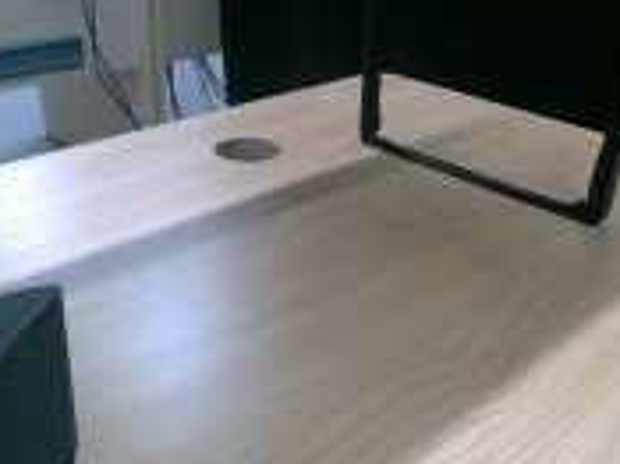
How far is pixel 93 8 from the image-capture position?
193.2 centimetres

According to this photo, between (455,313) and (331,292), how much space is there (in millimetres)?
81

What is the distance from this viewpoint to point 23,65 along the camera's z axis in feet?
6.107

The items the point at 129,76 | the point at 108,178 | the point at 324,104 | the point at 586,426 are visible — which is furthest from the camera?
the point at 129,76

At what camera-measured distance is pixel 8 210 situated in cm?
60.5

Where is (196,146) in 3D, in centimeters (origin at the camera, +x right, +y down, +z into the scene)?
(-11.0, -8.2, 75.5)

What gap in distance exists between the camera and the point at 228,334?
452 millimetres

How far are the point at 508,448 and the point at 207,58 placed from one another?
7.151ft

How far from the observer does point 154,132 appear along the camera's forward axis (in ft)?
2.613

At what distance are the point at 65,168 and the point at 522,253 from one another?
0.404 m

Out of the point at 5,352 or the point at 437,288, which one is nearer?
the point at 5,352

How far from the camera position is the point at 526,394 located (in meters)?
0.405

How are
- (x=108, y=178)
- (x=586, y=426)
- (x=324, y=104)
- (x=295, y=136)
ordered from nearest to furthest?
(x=586, y=426) < (x=108, y=178) < (x=295, y=136) < (x=324, y=104)

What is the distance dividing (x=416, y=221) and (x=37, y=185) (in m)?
0.318

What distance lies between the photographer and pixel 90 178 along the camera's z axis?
674 mm

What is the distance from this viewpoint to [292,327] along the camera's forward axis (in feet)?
1.518

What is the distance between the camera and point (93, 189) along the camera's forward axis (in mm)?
651

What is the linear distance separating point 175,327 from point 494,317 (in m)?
0.196

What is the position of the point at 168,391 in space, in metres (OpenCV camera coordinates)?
(-0.074, 0.084, 0.400)

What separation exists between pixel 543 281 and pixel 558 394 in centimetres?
13.3

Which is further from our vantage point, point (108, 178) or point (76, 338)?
point (108, 178)

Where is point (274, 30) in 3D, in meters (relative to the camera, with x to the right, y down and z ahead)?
(-0.087, -0.496, 1.928)

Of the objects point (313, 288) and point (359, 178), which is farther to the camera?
point (359, 178)
